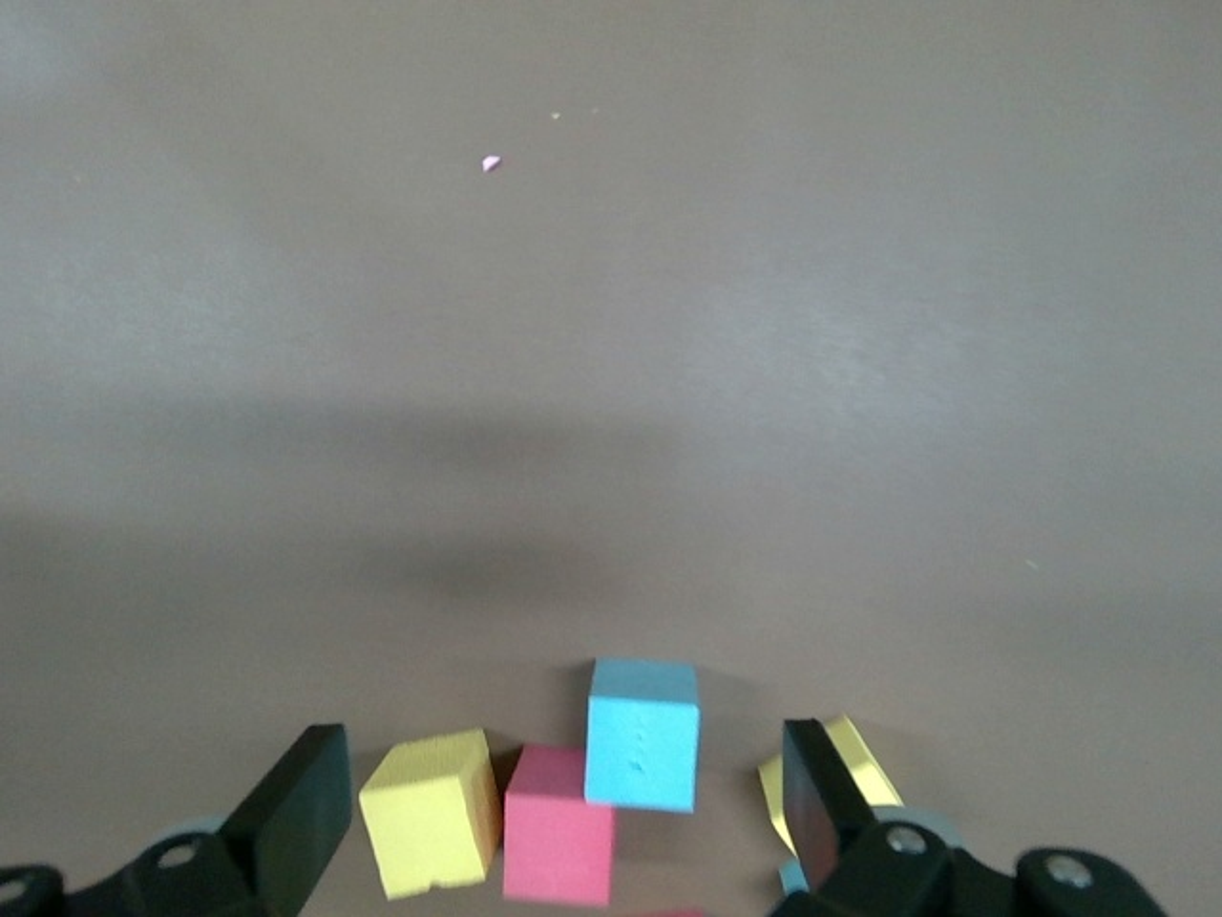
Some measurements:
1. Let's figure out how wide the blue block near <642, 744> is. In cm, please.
5.8
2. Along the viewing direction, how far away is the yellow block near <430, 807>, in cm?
39.9
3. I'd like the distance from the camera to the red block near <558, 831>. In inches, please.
15.7
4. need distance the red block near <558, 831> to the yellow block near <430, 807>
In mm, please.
71
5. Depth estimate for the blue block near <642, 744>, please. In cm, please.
39.4
